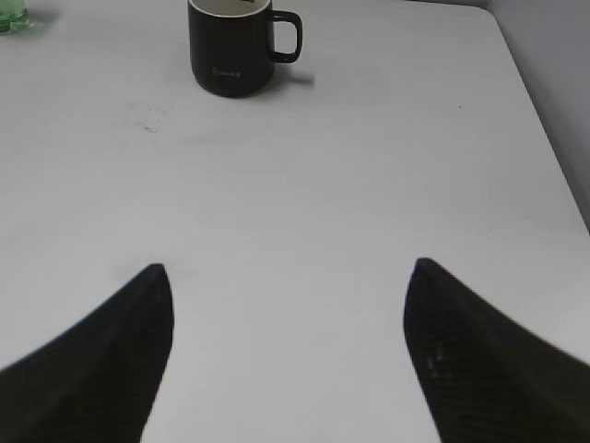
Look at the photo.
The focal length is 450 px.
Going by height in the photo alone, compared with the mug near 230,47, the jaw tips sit lower.
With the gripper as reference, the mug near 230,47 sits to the left.
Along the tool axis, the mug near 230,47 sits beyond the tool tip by 36 centimetres.
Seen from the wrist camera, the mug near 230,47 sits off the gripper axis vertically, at 3 centimetres up.
